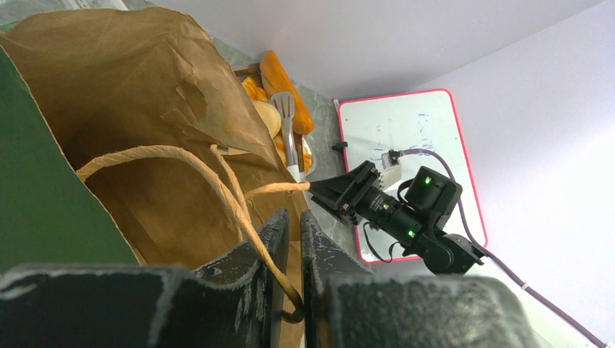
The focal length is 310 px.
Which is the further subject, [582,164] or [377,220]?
[582,164]

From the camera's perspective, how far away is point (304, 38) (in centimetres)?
64.1

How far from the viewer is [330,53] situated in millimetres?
696

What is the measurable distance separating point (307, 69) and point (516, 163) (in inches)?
20.90

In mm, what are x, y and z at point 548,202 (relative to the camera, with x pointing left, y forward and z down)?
(-526, 673, 58)

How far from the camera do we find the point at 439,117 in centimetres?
78.4

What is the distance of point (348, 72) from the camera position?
2.524ft

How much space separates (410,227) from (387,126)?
1.246ft

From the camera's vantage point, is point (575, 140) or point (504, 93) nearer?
point (575, 140)

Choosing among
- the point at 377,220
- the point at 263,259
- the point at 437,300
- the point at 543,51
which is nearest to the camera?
the point at 437,300

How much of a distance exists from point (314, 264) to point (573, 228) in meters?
0.798

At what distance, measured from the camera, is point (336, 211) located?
1.825 ft

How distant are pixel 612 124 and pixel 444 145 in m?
0.311

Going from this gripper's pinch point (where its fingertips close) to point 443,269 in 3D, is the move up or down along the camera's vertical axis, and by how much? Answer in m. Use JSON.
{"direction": "down", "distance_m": 0.112}

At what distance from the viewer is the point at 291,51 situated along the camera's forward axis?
2.207 feet

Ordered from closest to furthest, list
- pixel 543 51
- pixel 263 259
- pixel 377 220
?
pixel 263 259
pixel 377 220
pixel 543 51

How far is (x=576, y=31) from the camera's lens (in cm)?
66.6

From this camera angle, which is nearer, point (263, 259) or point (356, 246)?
point (263, 259)

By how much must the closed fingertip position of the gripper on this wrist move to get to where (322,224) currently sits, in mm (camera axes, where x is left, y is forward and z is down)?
(-41, 539, 88)

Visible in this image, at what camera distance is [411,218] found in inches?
19.03

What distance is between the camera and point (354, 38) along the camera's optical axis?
2.166 feet

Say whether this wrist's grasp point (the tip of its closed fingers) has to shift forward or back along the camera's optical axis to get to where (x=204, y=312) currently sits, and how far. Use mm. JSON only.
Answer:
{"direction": "back", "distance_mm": 112}

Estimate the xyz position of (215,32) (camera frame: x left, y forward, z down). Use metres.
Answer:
(0.175, 0.594, -0.273)

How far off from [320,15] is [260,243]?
59.5cm

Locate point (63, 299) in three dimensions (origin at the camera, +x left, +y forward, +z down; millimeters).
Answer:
(25, 32, 13)

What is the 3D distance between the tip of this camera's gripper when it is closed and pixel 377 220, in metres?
0.394

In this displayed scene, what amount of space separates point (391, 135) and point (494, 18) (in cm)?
32.4
